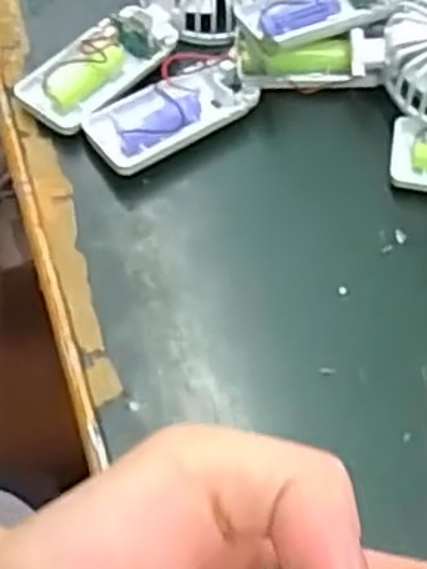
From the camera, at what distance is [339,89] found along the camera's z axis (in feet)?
1.610

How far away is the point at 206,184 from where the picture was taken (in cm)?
47.0

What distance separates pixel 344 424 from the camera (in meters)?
0.408

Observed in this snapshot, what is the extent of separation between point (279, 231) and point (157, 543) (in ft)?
0.916

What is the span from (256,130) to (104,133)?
0.085 m

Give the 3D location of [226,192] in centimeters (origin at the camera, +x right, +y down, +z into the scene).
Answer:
(0.7, -5.0, 46.5)

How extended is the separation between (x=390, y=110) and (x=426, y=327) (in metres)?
0.132

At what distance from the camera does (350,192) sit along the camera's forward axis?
46.0 centimetres

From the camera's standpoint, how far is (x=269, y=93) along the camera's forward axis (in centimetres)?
48.9

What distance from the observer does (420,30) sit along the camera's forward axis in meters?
0.450

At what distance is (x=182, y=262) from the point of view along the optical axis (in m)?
0.443

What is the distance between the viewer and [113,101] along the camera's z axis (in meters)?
0.479

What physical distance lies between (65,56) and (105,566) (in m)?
0.357

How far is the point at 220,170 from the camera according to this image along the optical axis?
47.5 centimetres

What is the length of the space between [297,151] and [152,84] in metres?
0.088

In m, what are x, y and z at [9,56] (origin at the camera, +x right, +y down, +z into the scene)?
(-0.117, -0.132, 0.505)

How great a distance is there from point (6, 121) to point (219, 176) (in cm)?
12.3

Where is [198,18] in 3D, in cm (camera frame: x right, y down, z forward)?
(-0.9, -15.7, 50.4)
